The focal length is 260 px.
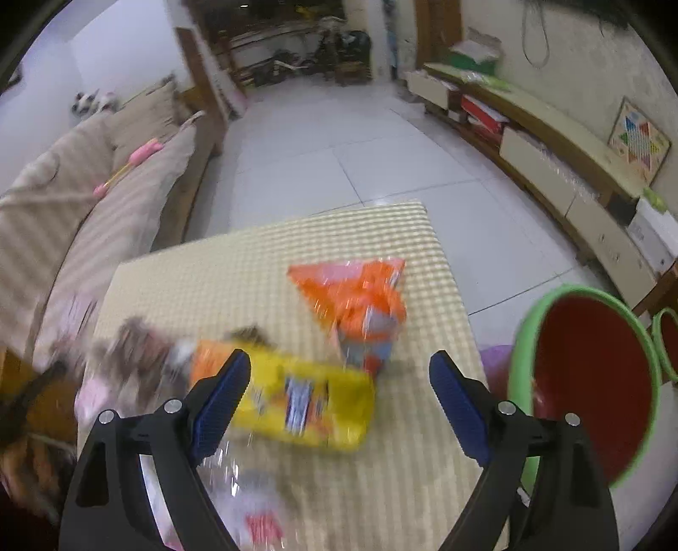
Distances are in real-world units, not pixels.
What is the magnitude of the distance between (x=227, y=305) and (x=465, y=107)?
5.009ft

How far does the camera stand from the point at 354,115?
65.35 inches

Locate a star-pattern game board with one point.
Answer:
[639, 138]

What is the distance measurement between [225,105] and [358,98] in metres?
1.320

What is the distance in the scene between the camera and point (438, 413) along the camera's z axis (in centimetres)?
18.8

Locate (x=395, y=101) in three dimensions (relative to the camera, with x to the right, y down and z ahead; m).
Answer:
(0.484, -1.557, 1.783)

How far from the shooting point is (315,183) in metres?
1.173

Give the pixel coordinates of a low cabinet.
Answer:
(551, 140)

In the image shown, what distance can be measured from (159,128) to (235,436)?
1.545 metres

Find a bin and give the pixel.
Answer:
(593, 382)

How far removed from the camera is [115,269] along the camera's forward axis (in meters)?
0.470

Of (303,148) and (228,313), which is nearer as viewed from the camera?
(228,313)

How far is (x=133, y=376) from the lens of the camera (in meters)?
0.148

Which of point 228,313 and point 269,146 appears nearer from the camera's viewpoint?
point 228,313

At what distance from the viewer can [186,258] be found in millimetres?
333

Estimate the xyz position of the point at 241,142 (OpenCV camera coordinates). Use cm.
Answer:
(-74.5, -107.9, 167.4)

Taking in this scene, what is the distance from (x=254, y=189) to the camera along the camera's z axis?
1225 millimetres

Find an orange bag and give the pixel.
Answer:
(356, 297)

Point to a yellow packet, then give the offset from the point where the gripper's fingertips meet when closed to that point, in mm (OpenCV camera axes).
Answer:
(305, 403), offset (-24, 44, 33)

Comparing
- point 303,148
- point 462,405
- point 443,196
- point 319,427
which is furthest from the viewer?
point 303,148

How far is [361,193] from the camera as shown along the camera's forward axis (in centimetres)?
108.0

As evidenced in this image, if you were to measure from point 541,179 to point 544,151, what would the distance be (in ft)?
0.426
